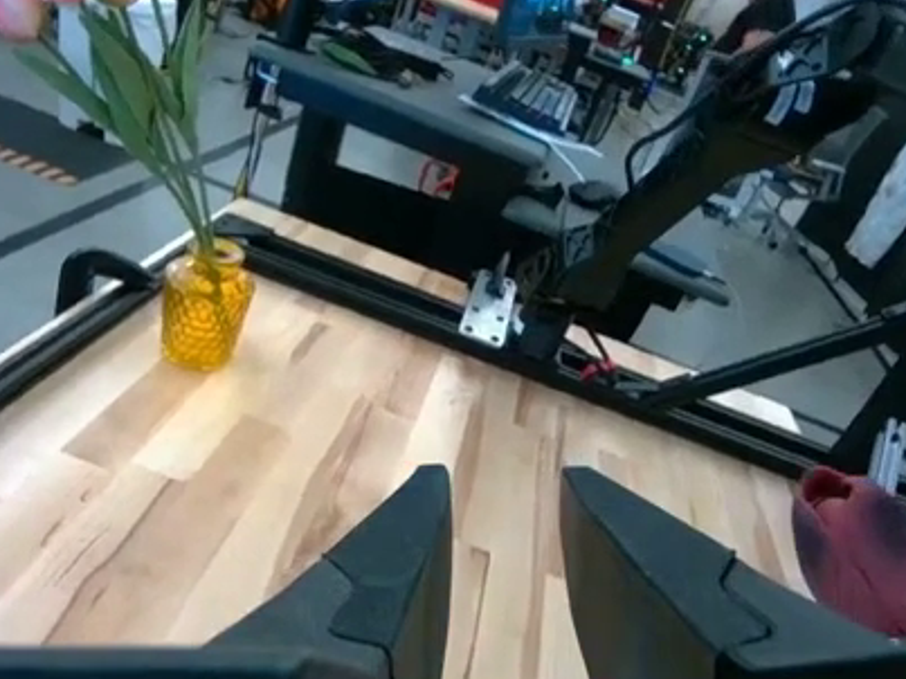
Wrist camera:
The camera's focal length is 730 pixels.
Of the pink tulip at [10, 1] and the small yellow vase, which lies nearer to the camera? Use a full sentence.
The pink tulip at [10, 1] and the small yellow vase differ in depth, and the closer of them is the pink tulip.
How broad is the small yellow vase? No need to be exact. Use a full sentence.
The real-world width of the small yellow vase is close to 69 mm.
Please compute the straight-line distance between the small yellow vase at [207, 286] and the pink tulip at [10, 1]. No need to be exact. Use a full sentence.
The 3D distance between the small yellow vase at [207, 286] and the pink tulip at [10, 1] comes to 234 mm.
